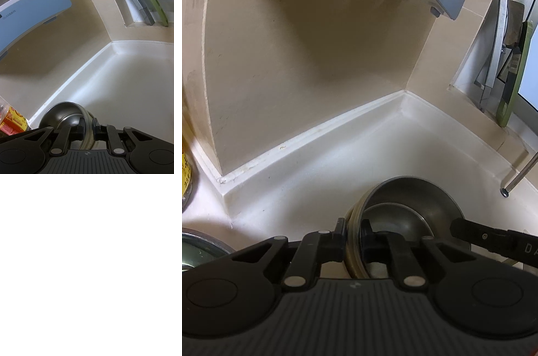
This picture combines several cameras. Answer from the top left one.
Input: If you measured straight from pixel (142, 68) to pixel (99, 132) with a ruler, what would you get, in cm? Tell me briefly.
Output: Close to 31.3 centimetres.
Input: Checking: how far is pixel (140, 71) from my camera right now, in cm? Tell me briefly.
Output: The camera is 32.5 centimetres from pixel (140, 71).
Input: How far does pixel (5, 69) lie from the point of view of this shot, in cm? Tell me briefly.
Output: 22.8 centimetres, roughly.
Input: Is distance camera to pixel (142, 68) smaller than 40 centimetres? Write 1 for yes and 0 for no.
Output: 1
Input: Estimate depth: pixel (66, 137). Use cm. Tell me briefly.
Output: Close to 7.2 centimetres.
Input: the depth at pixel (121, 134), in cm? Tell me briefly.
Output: Roughly 8.1 centimetres from the viewpoint.
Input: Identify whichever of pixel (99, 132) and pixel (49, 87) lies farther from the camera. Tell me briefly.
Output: Pixel (49, 87) is further away.
